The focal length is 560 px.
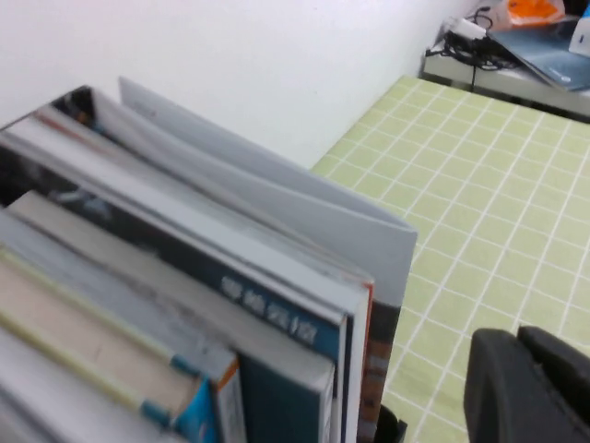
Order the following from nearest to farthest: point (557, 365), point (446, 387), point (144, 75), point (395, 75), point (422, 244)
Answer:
1. point (557, 365)
2. point (144, 75)
3. point (446, 387)
4. point (422, 244)
5. point (395, 75)

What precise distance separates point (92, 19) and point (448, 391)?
0.427 metres

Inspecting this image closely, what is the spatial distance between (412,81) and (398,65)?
8.4cm

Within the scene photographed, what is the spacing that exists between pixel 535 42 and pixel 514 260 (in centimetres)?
51.5

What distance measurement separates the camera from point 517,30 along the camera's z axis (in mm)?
1026

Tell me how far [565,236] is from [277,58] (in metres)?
0.411

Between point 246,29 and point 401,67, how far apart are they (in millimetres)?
468

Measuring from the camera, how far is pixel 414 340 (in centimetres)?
56.9

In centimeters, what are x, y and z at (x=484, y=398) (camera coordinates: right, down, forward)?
(3.4, 3.1, 10.3)

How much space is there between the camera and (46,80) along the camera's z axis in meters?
0.356

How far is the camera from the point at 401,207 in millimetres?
726

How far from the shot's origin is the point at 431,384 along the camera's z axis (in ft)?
1.740

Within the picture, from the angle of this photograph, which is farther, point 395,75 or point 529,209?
point 395,75

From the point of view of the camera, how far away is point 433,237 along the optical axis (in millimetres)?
685

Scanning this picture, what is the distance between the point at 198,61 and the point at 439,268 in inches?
13.92

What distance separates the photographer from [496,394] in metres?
0.093

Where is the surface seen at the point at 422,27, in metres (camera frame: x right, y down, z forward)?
(0.209, -0.331, 0.938)

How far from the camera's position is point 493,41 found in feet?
3.236

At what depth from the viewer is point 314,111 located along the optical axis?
0.703 meters

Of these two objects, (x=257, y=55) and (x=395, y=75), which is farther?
(x=395, y=75)

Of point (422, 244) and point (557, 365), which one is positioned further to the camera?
point (422, 244)

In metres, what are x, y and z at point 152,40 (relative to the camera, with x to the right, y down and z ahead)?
(-0.108, -0.139, 0.421)

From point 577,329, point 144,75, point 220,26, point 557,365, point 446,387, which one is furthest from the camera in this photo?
point 577,329
